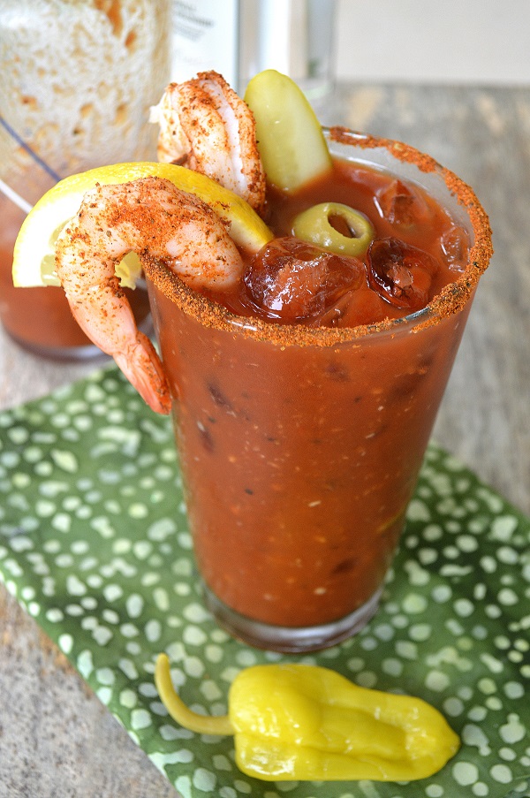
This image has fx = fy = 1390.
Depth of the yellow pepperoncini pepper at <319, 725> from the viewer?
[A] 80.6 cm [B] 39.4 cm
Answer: B
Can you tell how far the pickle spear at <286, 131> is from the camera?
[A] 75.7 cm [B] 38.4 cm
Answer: B
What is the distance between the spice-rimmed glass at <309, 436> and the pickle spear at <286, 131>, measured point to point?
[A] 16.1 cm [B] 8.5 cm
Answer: B
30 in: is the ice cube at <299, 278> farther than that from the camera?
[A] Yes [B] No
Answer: B
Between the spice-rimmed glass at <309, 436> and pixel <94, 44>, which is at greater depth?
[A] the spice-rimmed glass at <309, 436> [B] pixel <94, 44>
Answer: B
